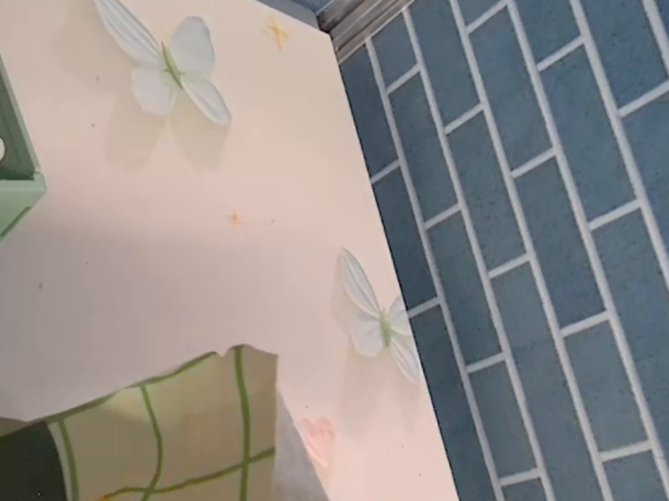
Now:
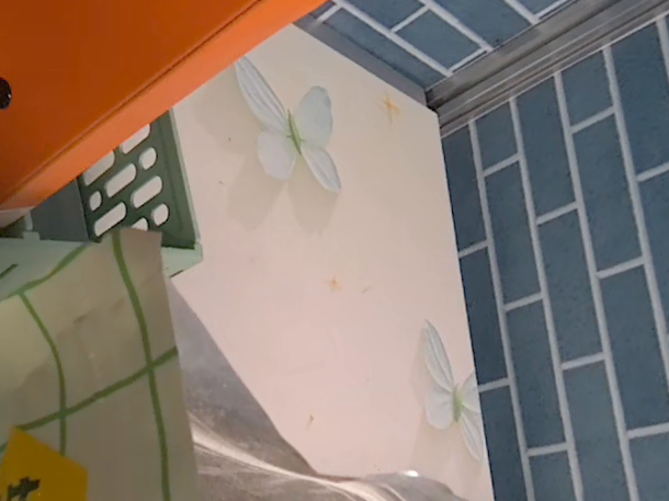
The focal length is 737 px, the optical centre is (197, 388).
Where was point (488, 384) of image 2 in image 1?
[418, 306]
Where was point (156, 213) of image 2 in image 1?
out of view
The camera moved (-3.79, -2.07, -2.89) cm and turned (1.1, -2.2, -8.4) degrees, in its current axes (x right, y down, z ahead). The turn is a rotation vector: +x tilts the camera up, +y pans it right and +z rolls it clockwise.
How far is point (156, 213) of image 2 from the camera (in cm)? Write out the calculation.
In image 1: out of view, so can't triangulate
Depth by eye ≈ 32.6 cm
